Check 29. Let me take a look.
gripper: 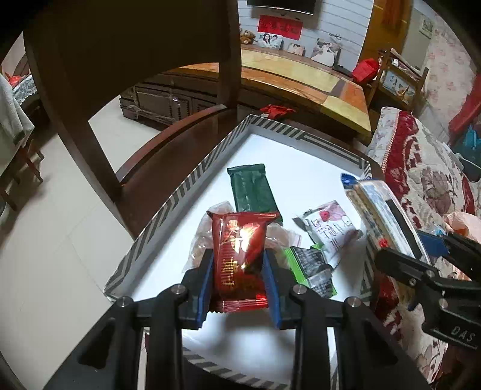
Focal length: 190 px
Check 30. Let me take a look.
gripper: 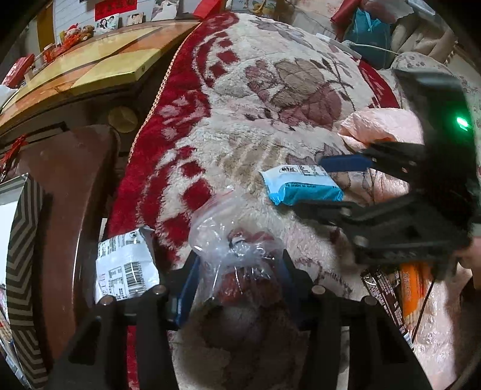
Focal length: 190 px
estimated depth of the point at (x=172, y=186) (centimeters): 15.5
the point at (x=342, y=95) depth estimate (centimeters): 23.9
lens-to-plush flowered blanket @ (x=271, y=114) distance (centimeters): 25.1
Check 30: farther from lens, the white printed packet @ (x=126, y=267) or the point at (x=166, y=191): point at (x=166, y=191)
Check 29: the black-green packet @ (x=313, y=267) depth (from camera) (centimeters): 14.4
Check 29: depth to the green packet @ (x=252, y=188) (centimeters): 22.6
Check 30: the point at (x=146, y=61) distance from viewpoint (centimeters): 24.7
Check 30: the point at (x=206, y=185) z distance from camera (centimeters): 15.9
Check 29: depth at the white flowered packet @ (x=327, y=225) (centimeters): 18.9
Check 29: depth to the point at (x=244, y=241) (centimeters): 11.0
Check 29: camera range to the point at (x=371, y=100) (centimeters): 94.0
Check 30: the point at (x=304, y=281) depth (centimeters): 8.2
